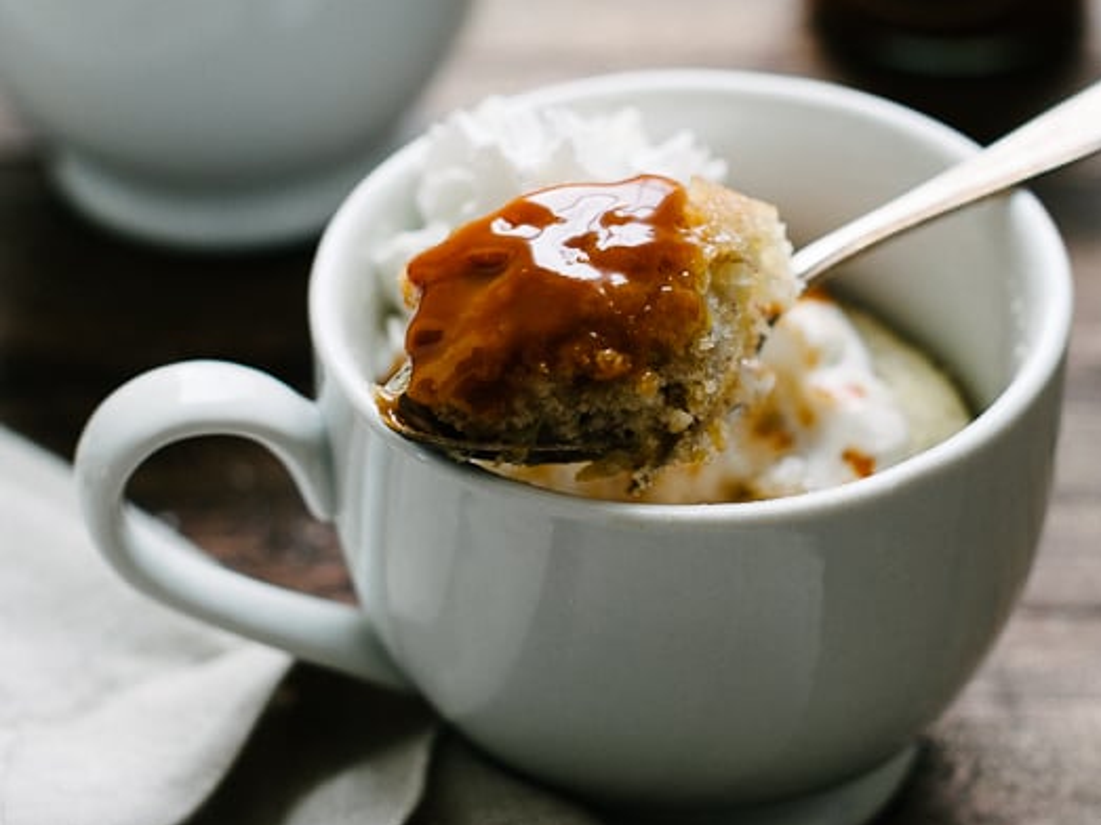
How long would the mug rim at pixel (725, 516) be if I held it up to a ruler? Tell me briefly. Around 4.0 in long.
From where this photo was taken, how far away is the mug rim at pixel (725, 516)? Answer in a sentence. I'd say 17.3 in.
